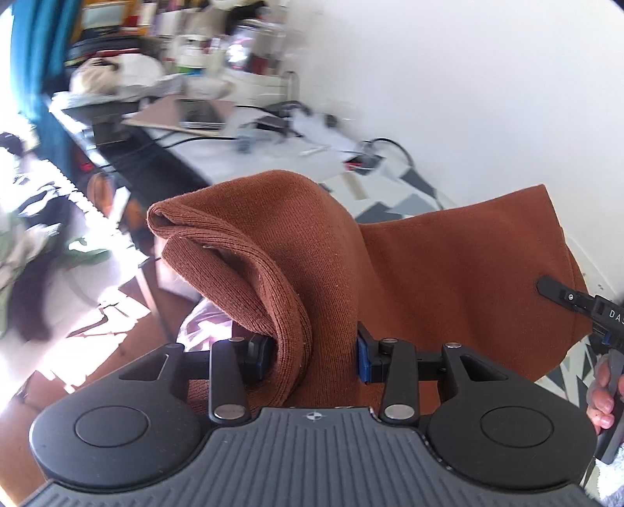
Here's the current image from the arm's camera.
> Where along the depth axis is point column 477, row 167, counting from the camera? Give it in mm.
around 636 millimeters
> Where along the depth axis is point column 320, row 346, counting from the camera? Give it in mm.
around 118 millimeters
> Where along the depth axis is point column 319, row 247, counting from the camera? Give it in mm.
around 138 millimeters
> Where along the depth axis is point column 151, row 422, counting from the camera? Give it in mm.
around 51 millimeters
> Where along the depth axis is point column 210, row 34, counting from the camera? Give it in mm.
around 595 millimeters
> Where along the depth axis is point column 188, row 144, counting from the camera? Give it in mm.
around 405 millimeters
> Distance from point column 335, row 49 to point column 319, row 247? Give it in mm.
around 765 millimeters
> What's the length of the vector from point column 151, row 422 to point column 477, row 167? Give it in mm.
around 789 millimeters
